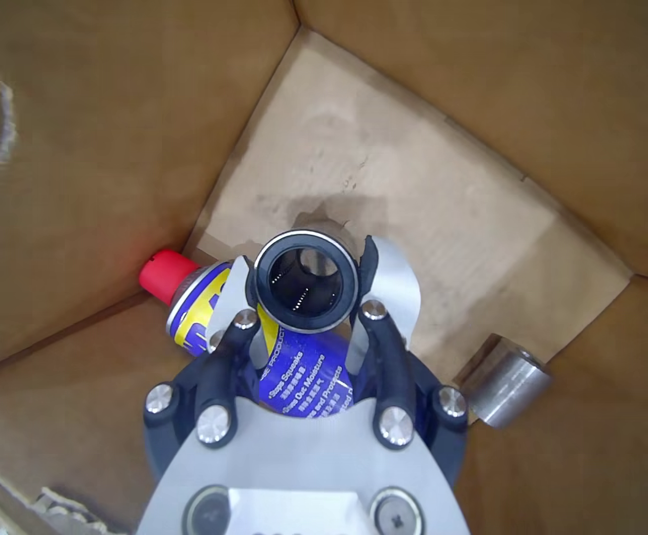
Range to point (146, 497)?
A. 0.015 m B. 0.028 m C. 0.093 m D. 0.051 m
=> C.
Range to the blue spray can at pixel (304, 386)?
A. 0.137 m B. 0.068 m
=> A.
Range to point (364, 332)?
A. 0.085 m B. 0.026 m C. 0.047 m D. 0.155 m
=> A.
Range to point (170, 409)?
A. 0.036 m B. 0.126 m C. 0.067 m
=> C.
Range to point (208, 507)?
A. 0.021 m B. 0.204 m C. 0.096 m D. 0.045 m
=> D.
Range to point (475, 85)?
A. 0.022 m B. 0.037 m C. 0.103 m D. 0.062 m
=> C.
